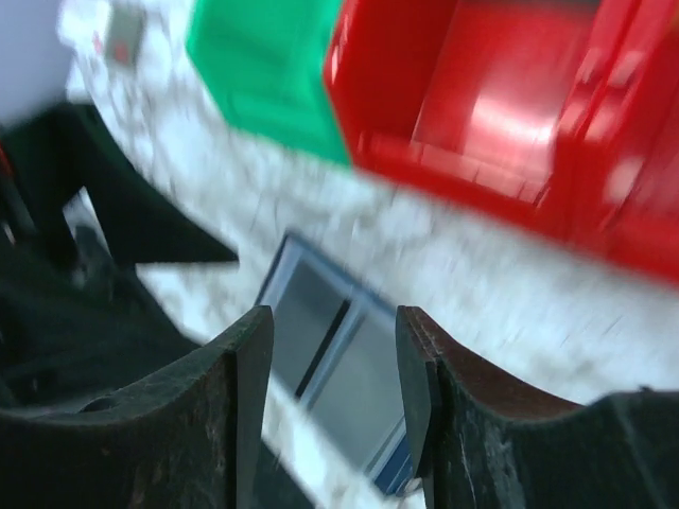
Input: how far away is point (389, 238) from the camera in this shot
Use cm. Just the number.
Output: 28.2
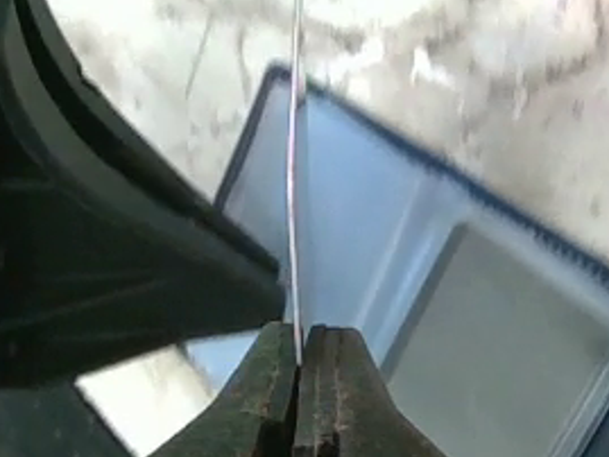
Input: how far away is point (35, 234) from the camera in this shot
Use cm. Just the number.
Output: 22.5
